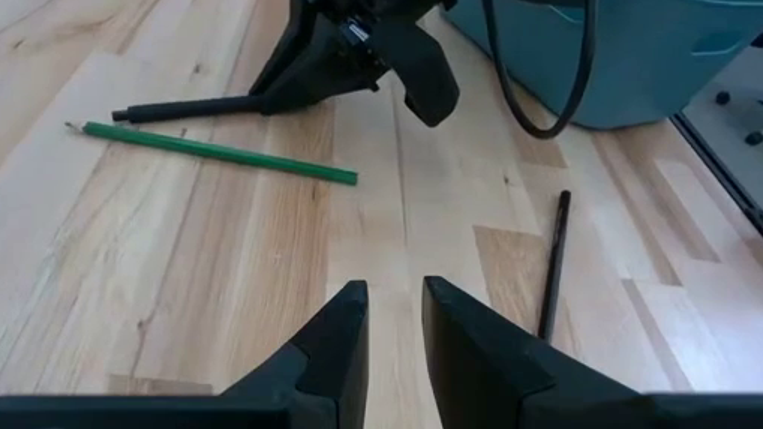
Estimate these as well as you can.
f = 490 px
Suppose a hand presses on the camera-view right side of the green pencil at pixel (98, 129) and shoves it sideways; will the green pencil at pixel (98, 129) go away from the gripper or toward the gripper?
away from the gripper
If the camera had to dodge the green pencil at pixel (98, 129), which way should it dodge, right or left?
right
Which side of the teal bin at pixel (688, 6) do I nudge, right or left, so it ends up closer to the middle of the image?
right
